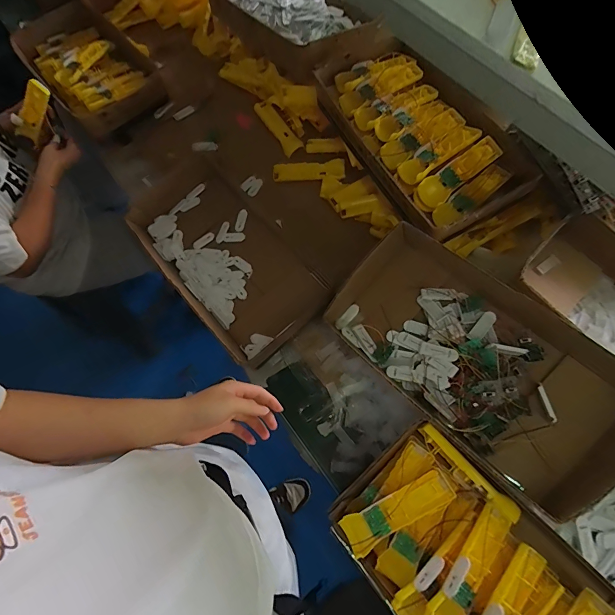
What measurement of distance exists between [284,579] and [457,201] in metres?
0.629

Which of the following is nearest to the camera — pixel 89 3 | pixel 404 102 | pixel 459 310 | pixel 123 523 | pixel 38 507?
pixel 38 507

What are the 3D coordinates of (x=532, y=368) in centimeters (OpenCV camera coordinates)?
(33.9, 9.2, 55.7)

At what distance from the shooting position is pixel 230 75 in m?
0.961

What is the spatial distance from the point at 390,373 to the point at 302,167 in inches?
20.84

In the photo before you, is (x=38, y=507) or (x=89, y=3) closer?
(x=38, y=507)

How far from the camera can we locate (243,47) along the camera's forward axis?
0.928m

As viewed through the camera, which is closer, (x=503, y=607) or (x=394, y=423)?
(x=503, y=607)

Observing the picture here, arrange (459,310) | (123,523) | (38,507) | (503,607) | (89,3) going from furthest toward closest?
(89,3), (459,310), (503,607), (123,523), (38,507)

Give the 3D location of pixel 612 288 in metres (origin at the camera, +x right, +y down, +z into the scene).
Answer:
(0.531, -0.034, 0.643)

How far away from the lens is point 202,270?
75.4cm

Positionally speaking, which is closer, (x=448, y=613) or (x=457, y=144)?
(x=448, y=613)

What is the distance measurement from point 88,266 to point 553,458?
1127 mm

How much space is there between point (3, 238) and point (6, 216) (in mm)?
56

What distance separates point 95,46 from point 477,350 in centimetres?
114.3

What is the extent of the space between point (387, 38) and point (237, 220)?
500 mm

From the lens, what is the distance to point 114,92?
0.860m

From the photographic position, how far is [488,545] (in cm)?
47.9

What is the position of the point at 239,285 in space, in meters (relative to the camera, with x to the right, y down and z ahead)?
(-0.137, -0.045, 0.747)

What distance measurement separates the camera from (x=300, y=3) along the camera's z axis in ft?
2.921

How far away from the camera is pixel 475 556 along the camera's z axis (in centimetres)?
46.1

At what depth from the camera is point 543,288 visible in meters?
0.622

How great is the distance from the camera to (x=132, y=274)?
3.480 ft
